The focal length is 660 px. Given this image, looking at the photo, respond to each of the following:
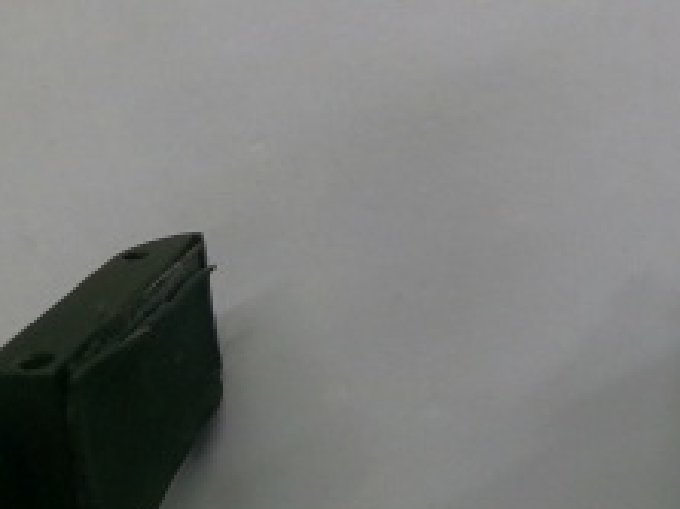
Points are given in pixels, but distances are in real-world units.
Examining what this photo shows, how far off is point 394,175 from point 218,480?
60 millimetres

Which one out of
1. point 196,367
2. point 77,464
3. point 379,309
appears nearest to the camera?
point 77,464

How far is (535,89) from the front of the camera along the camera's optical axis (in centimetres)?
12.8

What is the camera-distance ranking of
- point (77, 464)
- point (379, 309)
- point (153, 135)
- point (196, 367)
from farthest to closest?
point (153, 135) > point (379, 309) > point (196, 367) > point (77, 464)

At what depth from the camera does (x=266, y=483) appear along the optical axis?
0.333 ft

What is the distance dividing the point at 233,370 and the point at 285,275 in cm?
1.8

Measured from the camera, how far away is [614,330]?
0.343 feet

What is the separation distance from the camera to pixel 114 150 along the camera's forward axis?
0.436 feet

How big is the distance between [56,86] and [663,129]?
0.392 ft

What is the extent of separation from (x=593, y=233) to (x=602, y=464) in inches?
1.59

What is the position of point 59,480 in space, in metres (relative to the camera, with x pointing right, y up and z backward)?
(-0.027, -0.022, -0.067)

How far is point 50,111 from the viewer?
0.455ft

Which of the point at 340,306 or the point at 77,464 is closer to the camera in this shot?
the point at 77,464

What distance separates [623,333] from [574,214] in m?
0.024

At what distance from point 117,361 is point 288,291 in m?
0.046

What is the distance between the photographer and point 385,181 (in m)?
0.123

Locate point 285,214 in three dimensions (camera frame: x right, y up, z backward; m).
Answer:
(-0.009, 0.007, -0.122)

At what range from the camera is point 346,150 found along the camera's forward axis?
0.127 m

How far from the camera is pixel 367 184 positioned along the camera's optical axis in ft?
0.403

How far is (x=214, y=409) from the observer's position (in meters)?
0.107

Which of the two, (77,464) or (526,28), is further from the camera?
(526,28)

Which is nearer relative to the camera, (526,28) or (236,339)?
(236,339)

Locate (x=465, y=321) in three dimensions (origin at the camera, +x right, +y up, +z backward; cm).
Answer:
(2.1, -1.1, -10.9)
